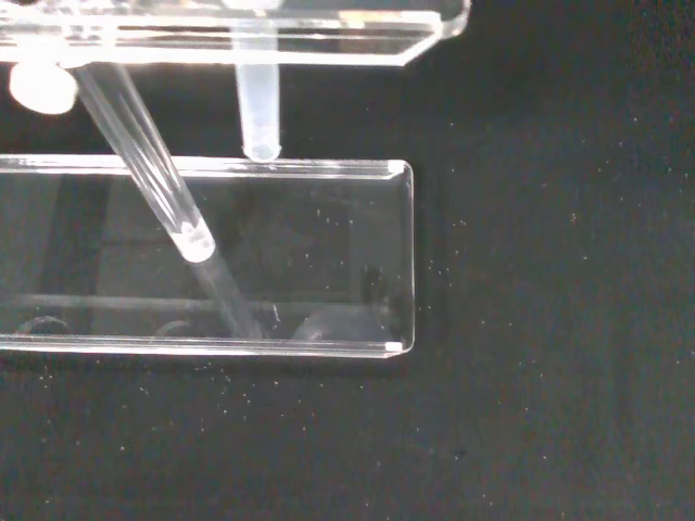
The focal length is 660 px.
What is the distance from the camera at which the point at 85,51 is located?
13.6cm

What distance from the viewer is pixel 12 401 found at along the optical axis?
0.28 meters

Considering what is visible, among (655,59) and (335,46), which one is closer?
(335,46)

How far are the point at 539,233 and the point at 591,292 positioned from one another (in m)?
0.04

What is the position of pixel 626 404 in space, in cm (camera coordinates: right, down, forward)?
(11.5, 5.9, 27.9)

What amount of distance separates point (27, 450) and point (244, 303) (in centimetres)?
10.6

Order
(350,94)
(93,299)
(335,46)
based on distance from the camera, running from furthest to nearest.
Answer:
(350,94) → (93,299) → (335,46)

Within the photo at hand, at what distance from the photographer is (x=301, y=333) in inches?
11.50

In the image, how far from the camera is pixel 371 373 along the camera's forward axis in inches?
11.27

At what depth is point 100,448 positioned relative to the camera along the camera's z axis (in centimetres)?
27.6

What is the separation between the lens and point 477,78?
349 mm

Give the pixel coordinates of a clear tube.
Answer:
[258, 109]

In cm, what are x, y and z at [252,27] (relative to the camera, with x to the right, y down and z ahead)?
(-1.9, -4.5, 12.9)

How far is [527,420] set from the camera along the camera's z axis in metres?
0.28

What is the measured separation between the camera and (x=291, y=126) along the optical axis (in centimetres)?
33.9

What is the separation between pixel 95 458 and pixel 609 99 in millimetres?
296

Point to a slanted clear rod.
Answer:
[152,174]

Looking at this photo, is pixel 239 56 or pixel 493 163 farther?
pixel 493 163

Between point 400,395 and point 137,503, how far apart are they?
0.11m
